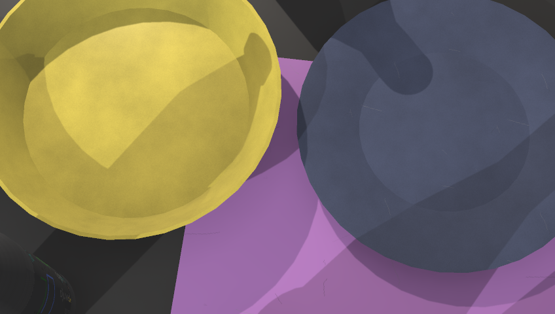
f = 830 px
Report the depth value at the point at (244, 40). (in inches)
26.9 inches.

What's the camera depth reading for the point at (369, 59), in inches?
27.1 inches.

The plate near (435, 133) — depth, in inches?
26.5 inches.

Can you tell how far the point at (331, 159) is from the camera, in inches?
26.0 inches.

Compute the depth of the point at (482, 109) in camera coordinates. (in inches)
26.7 inches.

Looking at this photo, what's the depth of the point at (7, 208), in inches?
26.2 inches.

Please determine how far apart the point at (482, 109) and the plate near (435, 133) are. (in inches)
1.7 inches.

